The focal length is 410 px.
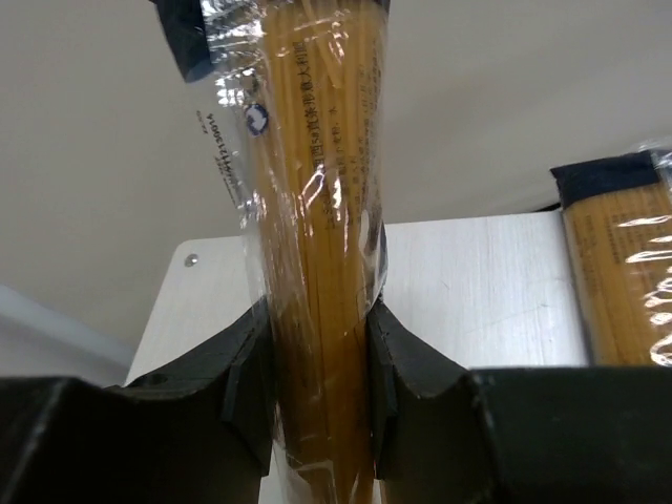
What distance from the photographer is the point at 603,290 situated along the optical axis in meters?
0.192

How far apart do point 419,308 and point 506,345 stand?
0.051 meters

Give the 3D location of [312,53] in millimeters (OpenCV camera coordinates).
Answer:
(-6, -48, 96)

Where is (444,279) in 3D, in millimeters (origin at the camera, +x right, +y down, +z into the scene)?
(62, 13, 243)

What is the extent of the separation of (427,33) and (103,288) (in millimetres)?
510

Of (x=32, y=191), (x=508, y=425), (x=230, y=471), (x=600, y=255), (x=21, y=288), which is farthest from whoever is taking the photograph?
(x=21, y=288)

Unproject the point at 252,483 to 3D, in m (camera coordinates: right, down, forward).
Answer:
(-0.021, 0.055, 0.099)

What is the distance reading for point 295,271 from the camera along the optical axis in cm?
11.0

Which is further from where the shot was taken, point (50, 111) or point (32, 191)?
point (32, 191)

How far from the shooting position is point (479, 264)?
0.789 feet

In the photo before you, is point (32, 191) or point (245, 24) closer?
point (245, 24)

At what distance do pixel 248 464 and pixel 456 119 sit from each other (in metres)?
0.448

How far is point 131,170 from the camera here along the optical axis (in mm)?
426

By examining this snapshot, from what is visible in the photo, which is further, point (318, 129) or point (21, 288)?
point (21, 288)

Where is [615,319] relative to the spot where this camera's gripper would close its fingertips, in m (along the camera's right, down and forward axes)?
(0.130, 0.012, 0.033)

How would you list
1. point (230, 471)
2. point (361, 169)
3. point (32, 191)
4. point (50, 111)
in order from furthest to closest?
point (32, 191)
point (50, 111)
point (361, 169)
point (230, 471)

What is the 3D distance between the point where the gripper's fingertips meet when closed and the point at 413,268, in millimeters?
117

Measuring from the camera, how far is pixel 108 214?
0.464 metres

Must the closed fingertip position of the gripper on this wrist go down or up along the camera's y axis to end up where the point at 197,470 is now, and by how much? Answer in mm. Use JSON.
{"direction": "down", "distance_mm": 18}

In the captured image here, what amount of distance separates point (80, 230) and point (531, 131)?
551mm

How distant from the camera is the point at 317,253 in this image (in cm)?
10.8

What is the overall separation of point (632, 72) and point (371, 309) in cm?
52.1

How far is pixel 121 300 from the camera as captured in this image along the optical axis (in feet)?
1.938

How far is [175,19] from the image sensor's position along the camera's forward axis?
0.107 meters

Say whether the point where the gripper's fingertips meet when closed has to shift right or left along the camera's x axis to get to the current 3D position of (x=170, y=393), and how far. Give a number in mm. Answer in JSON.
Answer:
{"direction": "left", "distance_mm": 20}

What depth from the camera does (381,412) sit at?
9.6 cm

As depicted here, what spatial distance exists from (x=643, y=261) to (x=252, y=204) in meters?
0.181
